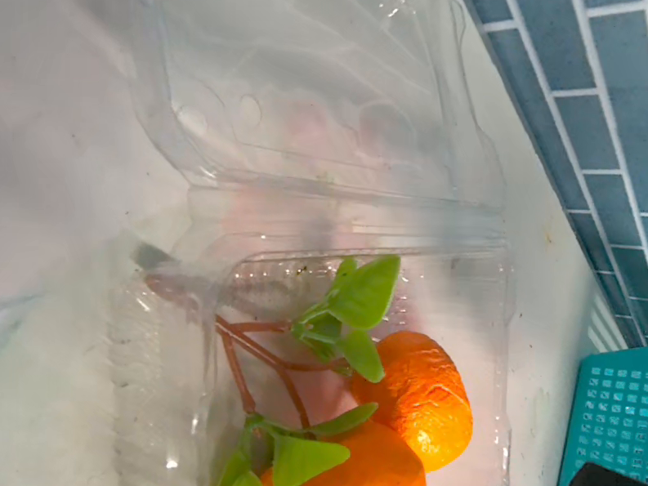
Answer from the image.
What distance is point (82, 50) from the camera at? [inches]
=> 6.8
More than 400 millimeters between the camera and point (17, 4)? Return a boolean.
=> false
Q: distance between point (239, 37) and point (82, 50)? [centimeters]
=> 5.2
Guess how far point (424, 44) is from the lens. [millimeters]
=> 288
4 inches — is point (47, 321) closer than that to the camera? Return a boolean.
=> false
